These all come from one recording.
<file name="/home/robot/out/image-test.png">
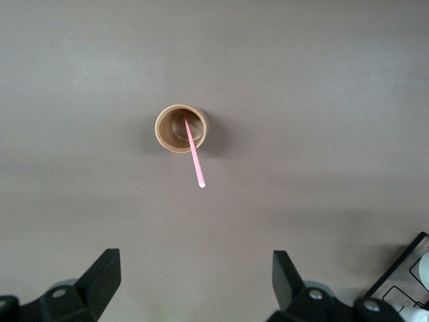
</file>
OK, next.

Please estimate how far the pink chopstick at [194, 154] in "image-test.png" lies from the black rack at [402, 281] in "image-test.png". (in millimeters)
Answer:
about 568 mm
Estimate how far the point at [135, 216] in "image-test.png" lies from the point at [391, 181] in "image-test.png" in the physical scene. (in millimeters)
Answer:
about 564 mm
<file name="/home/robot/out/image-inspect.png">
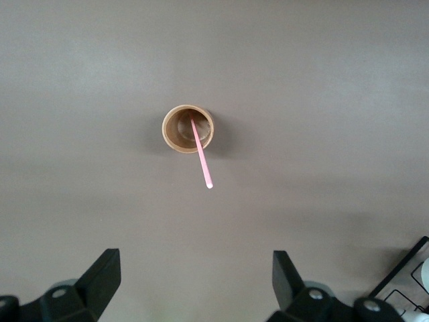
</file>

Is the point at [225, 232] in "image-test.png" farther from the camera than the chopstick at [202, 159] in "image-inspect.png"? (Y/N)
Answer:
Y
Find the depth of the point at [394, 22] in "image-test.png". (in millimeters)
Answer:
about 494 mm
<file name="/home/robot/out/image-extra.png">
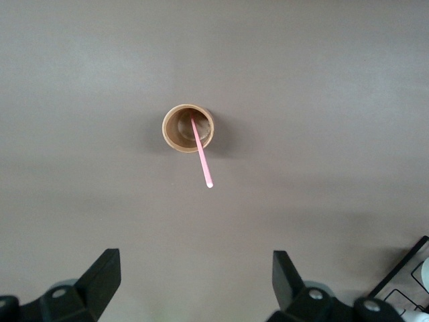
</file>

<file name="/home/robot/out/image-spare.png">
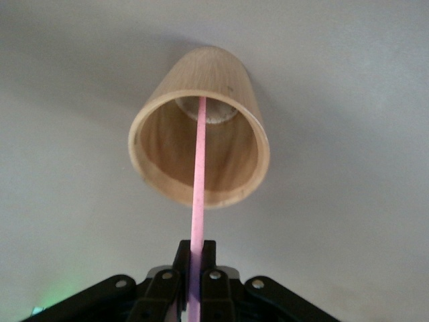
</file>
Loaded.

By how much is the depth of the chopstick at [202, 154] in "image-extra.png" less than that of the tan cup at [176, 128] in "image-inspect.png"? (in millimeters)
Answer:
111 mm
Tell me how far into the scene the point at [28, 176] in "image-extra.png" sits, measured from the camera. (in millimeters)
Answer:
about 571 mm
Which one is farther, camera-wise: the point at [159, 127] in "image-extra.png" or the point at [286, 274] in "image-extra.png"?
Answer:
the point at [159, 127] in "image-extra.png"
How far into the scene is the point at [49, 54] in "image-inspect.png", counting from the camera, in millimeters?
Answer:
about 523 mm
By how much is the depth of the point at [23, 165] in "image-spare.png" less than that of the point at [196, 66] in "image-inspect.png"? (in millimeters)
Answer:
205 mm
